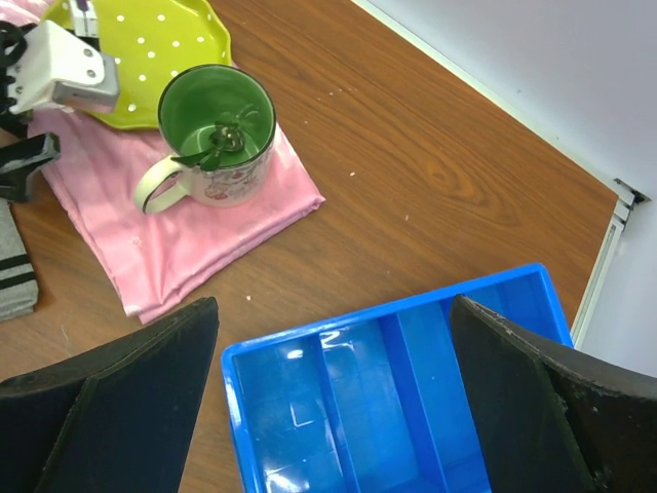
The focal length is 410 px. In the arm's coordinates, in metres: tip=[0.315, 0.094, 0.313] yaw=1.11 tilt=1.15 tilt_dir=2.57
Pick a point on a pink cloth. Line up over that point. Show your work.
Pink cloth: at (156, 257)
Spot straight below the gripper: (276, 334)
Error right in the picture ~ -0.120 m
Error up in the picture ~ 0.080 m
Picture right, in the arm's axes = (cos(yaw), sin(yaw)) = (cos(1.11), sin(1.11)) = (0.445, 0.896)
Picture up, in the arm's axes = (-sin(yaw), cos(yaw)) = (-0.896, 0.445)
Move = error right * picture right + error up * picture up = -0.120 * (0.445, 0.896) + 0.080 * (-0.896, 0.445) = (-0.125, -0.072) m
New position = tip + move = (0.315, 0.094) + (-0.125, -0.072) = (0.190, 0.022) m
Length of the move = sqrt((-0.125)**2 + (-0.072)**2) = 0.144 m
Already lined up (within 0.02 m)? 0.144 >= 0.02, so no
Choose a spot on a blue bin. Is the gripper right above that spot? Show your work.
Blue bin: at (350, 403)
Spot straight below the gripper: (276, 334)
Error right in the picture ~ 0.090 m
Error up in the picture ~ -0.066 m
Picture right, in the arm's axes = (cos(yaw), sin(yaw)) = (cos(1.11), sin(1.11)) = (0.445, 0.896)
Picture up, in the arm's axes = (-sin(yaw), cos(yaw)) = (-0.896, 0.445)
Move = error right * picture right + error up * picture up = 0.090 * (0.445, 0.896) + (-0.066) * (-0.896, 0.445) = (0.099, 0.051) m
New position = tip + move = (0.315, 0.094) + (0.099, 0.051) = (0.414, 0.145) m
Length of the move = sqrt(0.099**2 + 0.051**2) = 0.111 m
Lined up (within 0.02 m)? 0.111 >= 0.02, so no
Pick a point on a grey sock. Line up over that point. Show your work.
Grey sock: at (18, 290)
Spot straight below the gripper: (276, 334)
Error right in the picture ~ -0.238 m
Error up in the picture ~ 0.040 m
Picture right, in the arm's axes = (cos(yaw), sin(yaw)) = (cos(1.11), sin(1.11)) = (0.445, 0.896)
Picture up, in the arm's axes = (-sin(yaw), cos(yaw)) = (-0.896, 0.445)
Move = error right * picture right + error up * picture up = -0.238 * (0.445, 0.896) + 0.040 * (-0.896, 0.445) = (-0.142, -0.195) m
New position = tip + move = (0.315, 0.094) + (-0.142, -0.195) = (0.173, -0.101) m
Length of the move = sqrt((-0.142)**2 + (-0.195)**2) = 0.241 m
Already lined up (within 0.02 m)? 0.241 >= 0.02, so no
